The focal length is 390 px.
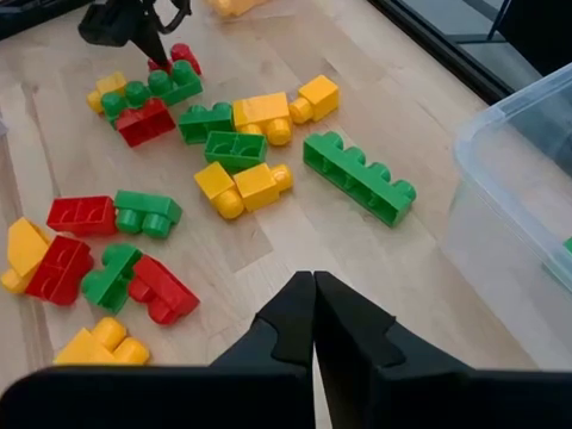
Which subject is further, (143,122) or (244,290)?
(143,122)

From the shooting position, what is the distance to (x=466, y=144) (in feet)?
0.823

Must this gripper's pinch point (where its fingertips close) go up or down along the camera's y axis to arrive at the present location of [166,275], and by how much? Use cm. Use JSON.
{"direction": "down", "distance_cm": 3.8}

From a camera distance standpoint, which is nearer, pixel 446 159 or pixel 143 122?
pixel 446 159

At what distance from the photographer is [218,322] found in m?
0.360

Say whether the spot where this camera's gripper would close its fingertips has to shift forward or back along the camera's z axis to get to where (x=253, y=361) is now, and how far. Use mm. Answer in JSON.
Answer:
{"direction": "back", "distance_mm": 52}

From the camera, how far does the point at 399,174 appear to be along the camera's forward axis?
0.417 meters

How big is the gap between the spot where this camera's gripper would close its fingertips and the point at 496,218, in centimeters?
20.7

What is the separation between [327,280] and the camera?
9.7 cm

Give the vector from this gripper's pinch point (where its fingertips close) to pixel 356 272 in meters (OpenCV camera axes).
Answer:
(0.060, 0.036, 0.261)

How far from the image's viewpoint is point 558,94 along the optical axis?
270 millimetres

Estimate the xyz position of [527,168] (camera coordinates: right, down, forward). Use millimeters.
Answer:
(251, -48, 403)

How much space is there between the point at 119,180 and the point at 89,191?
1.45 inches

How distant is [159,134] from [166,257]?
170 millimetres

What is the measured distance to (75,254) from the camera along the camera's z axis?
369mm

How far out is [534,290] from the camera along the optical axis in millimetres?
269

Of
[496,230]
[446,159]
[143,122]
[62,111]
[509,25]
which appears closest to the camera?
[496,230]

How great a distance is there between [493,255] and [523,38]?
1.619 metres

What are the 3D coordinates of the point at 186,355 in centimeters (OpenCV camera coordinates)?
(-9.1, 12.9, 34.8)

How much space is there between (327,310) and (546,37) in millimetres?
1770

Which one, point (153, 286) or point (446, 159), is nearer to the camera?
point (153, 286)

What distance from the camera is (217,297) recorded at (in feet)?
1.221

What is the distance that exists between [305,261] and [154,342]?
16.3 cm

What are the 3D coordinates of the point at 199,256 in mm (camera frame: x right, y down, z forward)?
(-89, 44, 394)

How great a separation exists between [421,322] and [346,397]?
299 millimetres

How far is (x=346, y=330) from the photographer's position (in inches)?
2.80

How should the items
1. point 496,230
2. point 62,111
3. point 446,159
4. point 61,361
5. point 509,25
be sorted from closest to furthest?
point 496,230 < point 61,361 < point 446,159 < point 62,111 < point 509,25
